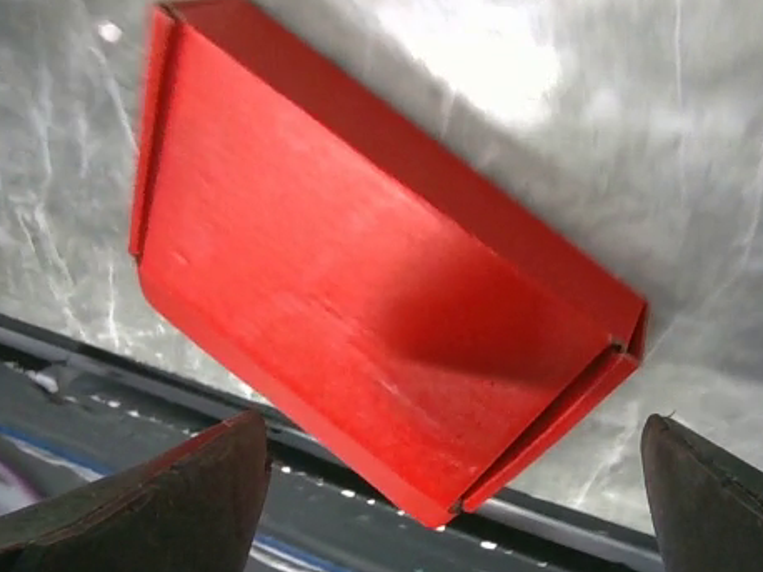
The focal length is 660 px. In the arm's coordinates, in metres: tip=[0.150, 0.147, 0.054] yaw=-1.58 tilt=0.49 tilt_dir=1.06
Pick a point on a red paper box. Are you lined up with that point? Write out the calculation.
Red paper box: at (315, 240)
Going straight down, the gripper lands at: (486, 386)
Gap right in the image ≈ -0.045 m
Gap up in the image ≈ 0.030 m
Image right, in the arm's axes = (cos(yaw), sin(yaw)) = (cos(-1.58), sin(-1.58)) = (-0.009, -1.000)
Image up, in the arm's axes = (-sin(yaw), cos(yaw)) = (1.000, -0.009)
Move = gap right · image right + gap up · image up = -0.045 · (-0.009, -1.000) + 0.030 · (1.000, -0.009) = (0.030, 0.045) m
Goal = tip + move = (0.150, 0.147) + (0.030, 0.045) = (0.180, 0.192) m
Length of the move = √(0.030² + 0.045²) = 0.054 m
Lined up (within 0.02 m)? 0.054 ≥ 0.02, so no
